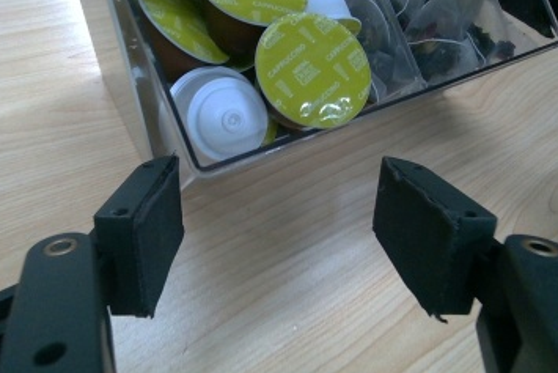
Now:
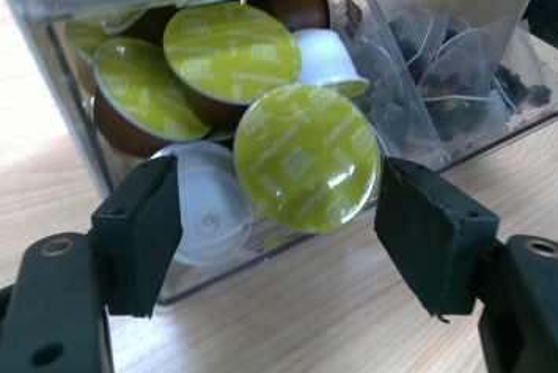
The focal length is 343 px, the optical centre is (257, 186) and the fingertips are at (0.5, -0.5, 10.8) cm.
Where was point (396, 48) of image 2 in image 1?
[387, 0]
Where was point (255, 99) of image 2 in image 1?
[271, 22]
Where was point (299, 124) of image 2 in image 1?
[306, 43]
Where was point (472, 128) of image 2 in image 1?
[447, 71]
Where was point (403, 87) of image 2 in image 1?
[390, 36]
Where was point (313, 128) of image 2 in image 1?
[318, 47]
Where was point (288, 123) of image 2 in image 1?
[298, 42]
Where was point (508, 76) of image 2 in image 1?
[479, 33]
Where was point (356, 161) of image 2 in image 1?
[351, 74]
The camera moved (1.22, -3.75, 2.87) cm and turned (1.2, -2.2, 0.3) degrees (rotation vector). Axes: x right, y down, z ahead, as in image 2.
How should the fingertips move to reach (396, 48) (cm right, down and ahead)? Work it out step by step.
Match in image 1: (387, 0)
Lens distortion: small
Corrected for the turn = (387, 0) rotated by (-1.2, 2.2, -0.3) degrees = (400, 6)
Shift in y = 6 - 48 = -42 px
Pixels from centre = 6 - 186 = -180 px
Depth = (focal length * move down - pixels from centre * move ahead) / shift = (343 * (-3.75) - (-180) * 2.87) / (-42) = (-1286.25 - (-516.6)) / (-42) = -769.65 / (-42) = 18.3 cm
Right of the camera = (x - centre x) * depth / focal length = (396 - 257) * 18.3 / 343 = 7.4 cm
Down from the camera = (y - centre y) * depth / focal length = (48 - 186) * 18.3 / 343 = -7.4 cm
Offset = (right, down, depth) - fingertips = (7.4, -7.4, 18.3) - (0.5, -0.5, 10.8) = (6.9, -6.9, 7.5) cm
Between the fingers? no
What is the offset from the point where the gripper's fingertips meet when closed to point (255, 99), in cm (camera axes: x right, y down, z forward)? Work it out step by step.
Match in image 1: (271, 22)
Lens distortion: small
Corrected for the turn = (271, 22) rotated by (-1.2, 2.2, -0.3) degrees = (283, 30)
Shift in y = 30 - 99 = -69 px
Pixels from centre = 30 - 186 = -156 px
Depth = (focal length * move down - pixels from centre * move ahead) / shift = (343 * (-3.75) - (-156) * 2.87) / (-69) = (-1286.25 - (-447.72)) / (-69) = -838.53 / (-69) = 12.2 cm
Right of the camera = (x - centre x) * depth / focal length = (255 - 257) * 12.2 / 343 = -0.1 cm
Down from the camera = (y - centre y) * depth / focal length = (99 - 186) * 12.2 / 343 = -3.1 cm
Offset = (right, down, depth) - fingertips = (-0.1, -3.1, 12.2) - (0.5, -0.5, 10.8) = (-0.6, -2.6, 1.4) cm
Between the fingers? no
